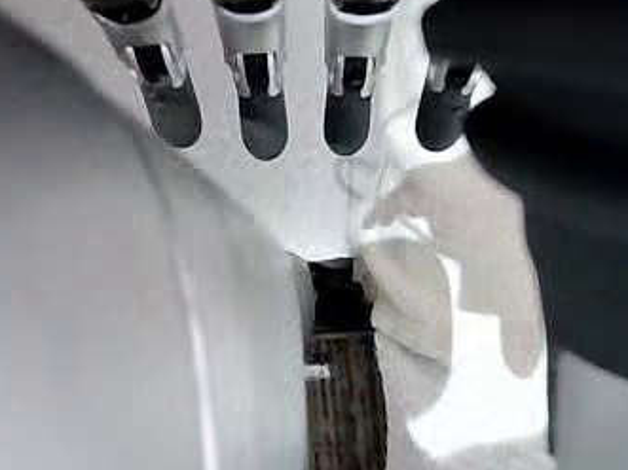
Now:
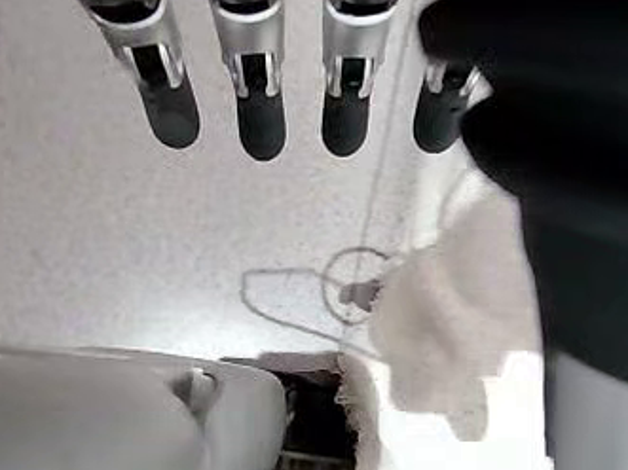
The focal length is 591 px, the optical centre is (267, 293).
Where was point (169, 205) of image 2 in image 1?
hidden
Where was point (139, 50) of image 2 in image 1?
on the gripper
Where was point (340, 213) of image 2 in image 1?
hidden
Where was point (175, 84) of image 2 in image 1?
on the gripper
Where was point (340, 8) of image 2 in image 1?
on the gripper
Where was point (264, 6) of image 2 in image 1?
on the gripper
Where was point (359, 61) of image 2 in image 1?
on the gripper
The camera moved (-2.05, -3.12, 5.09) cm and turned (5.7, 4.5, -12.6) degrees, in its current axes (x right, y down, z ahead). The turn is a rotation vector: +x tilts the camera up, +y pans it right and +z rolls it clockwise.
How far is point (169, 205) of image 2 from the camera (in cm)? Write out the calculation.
Match in image 1: hidden, so can't triangulate
Depth by eye: about 54.5 cm
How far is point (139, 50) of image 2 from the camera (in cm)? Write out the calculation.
Match in image 1: it moves with the camera, so can't triangulate
Depth by eye: about 13.2 cm
